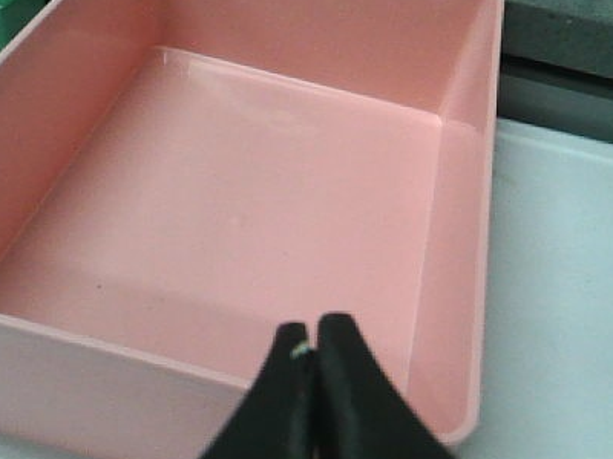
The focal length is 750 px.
From where the picture was taken, point 140,6 is about 494 mm away.
From where the picture was taken, point 140,312 is about 385 mm away.
From where the picture was taken, point 9,286 is about 383 mm away.
From where the picture was taken, point 68,216 is about 420 mm away.
From where the picture was taken, point 396,210 is about 464 mm away.
From where the picture was taken, point 391,305 is about 412 mm away.
The depth of point 215,343 is 380 mm.
